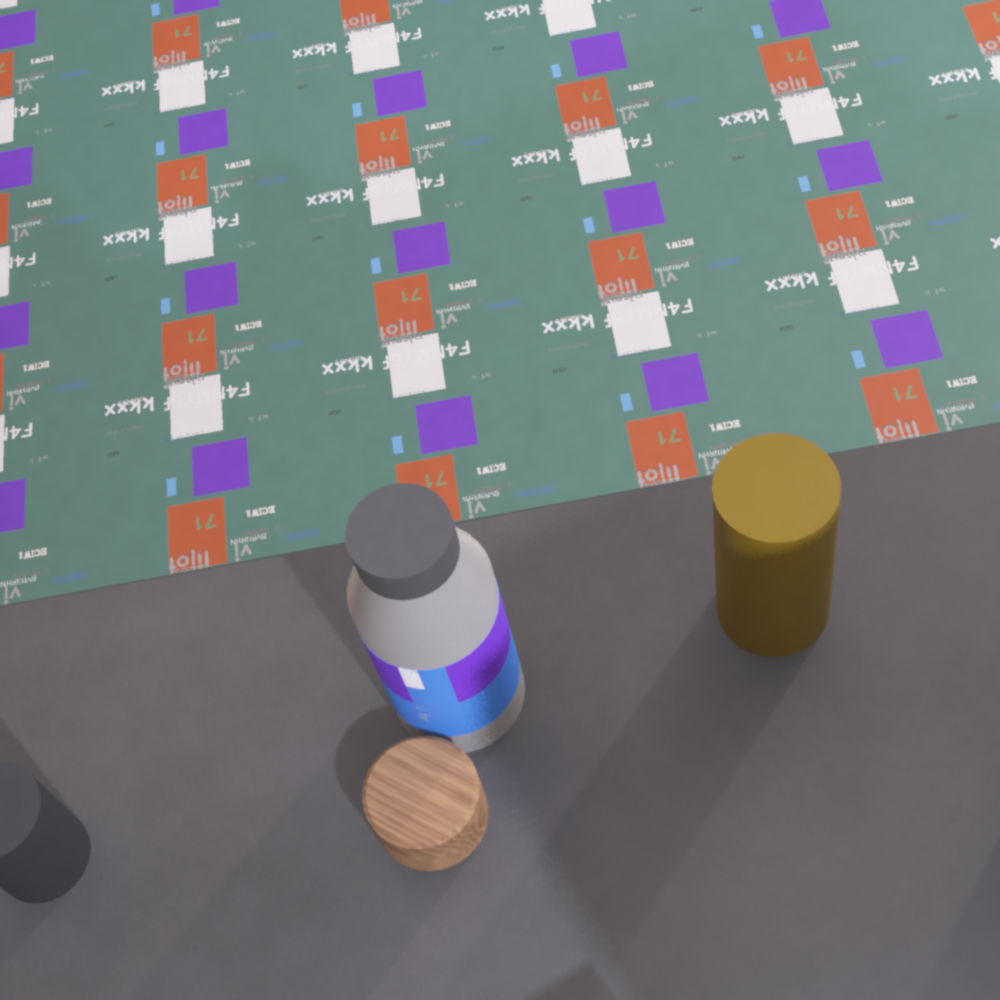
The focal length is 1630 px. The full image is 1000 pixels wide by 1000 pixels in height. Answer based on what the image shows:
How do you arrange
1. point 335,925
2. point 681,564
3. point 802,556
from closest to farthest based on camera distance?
point 802,556, point 335,925, point 681,564

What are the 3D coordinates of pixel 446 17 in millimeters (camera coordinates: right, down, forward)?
(-61, -548, 1849)

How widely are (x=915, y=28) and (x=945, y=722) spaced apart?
1.396 m

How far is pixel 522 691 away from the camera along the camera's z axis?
0.531 metres

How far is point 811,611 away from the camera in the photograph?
0.509 metres

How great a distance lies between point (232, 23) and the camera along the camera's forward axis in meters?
1.890

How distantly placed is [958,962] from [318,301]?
1.278m

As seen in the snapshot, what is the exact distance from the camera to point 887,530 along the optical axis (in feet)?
1.800

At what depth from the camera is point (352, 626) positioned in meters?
0.557

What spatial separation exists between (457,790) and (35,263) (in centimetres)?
138.0

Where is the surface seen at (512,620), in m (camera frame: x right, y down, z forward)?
(0.004, 0.041, 0.550)

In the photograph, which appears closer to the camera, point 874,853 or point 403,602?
point 403,602

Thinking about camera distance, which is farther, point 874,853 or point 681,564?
point 681,564

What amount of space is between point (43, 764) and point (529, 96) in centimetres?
134.6

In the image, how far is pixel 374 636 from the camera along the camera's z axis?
1.525 ft

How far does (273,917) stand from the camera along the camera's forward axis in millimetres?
509

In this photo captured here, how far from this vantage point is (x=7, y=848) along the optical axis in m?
0.485
